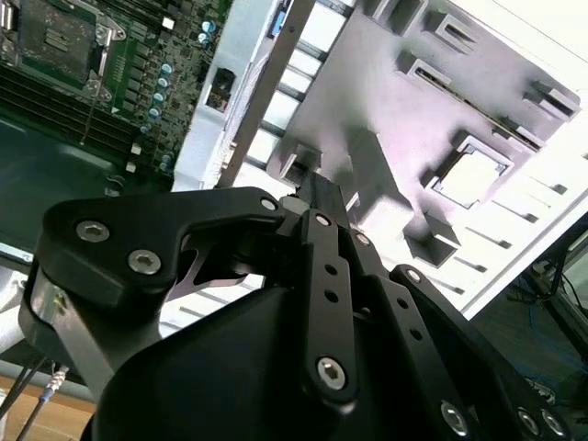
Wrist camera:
Query: What's the camera depth reading for the spot at pixel 559,309? Tell me briefly.
Result: 105.4 cm or so.
Query: What's the camera depth reading for the spot at pixel 446,56? Tell me briefly.
Result: 30.7 cm or so.
Query: What's the camera depth reading for the spot at pixel 254,118? Tell me briefly.
Result: 33.2 cm or so.
Query: What's the camera depth reading for the spot at pixel 212,328? Tell me briefly.
Result: 6.9 cm or so.
Query: What's the camera depth reading for the spot at pixel 314,111? Tell me briefly.
Result: 33.8 cm or so.
Query: What's the camera depth reading for the spot at pixel 254,253? Tell me briefly.
Result: 11.0 cm or so.
Query: the spot at pixel 350,260 further than 5 cm from cam
Result: yep
